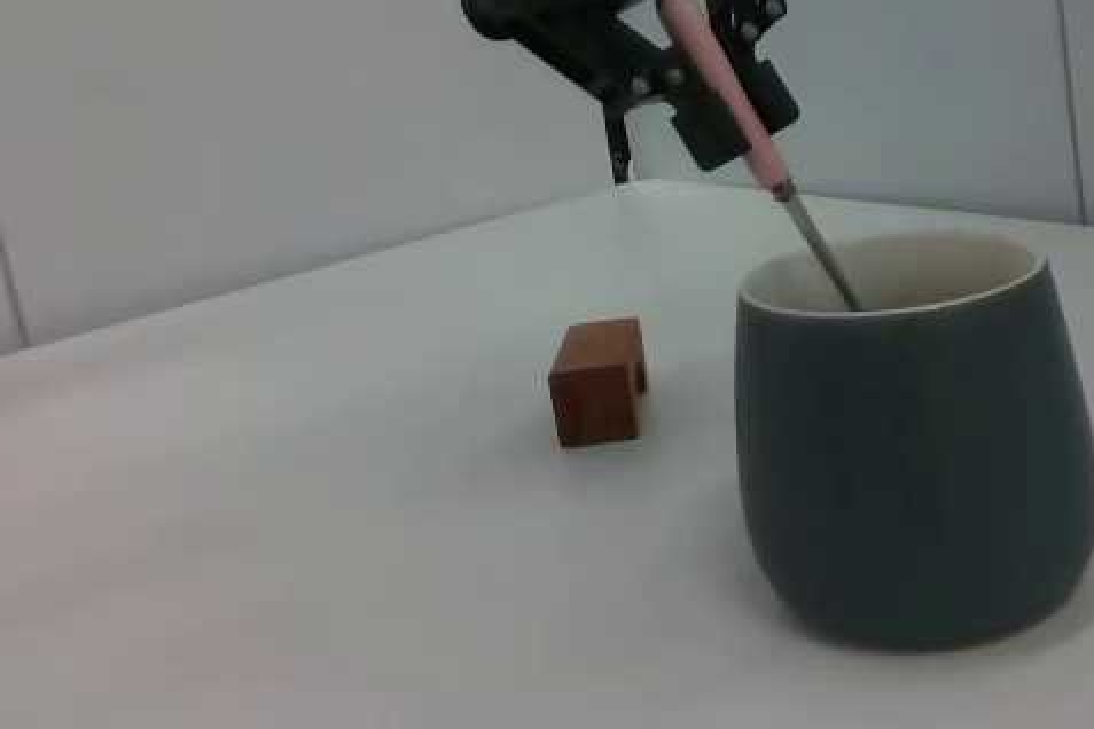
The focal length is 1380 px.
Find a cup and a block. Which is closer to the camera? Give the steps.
Cup: at (918, 466), depth ≈ 34.6 cm
Block: at (597, 379), depth ≈ 54.3 cm
Comparison: 34.6 < 54.3
Closer: cup
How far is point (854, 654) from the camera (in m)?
0.365
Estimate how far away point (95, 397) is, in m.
0.720
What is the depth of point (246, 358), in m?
0.750
